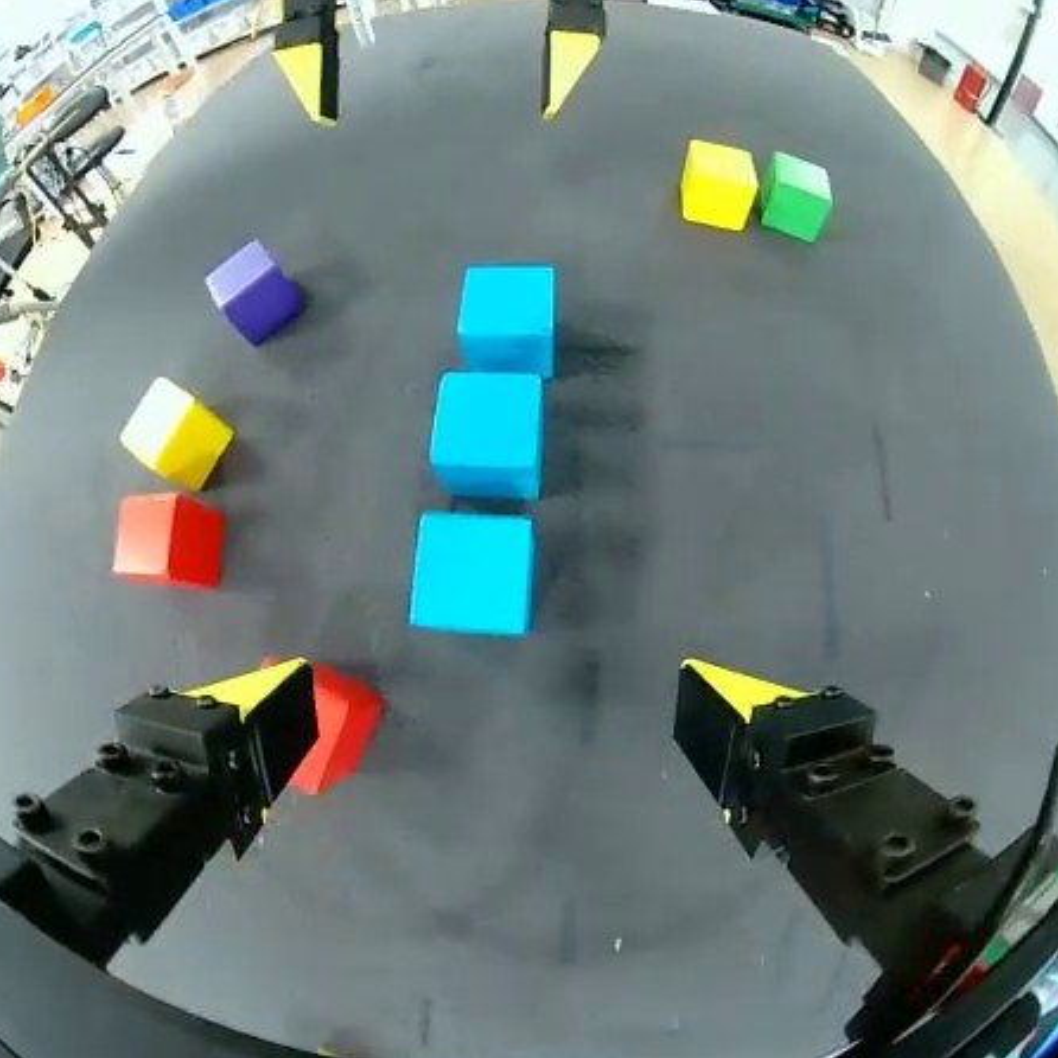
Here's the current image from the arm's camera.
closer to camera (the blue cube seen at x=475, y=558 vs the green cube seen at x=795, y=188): The blue cube
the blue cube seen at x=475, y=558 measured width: 3 centimeters
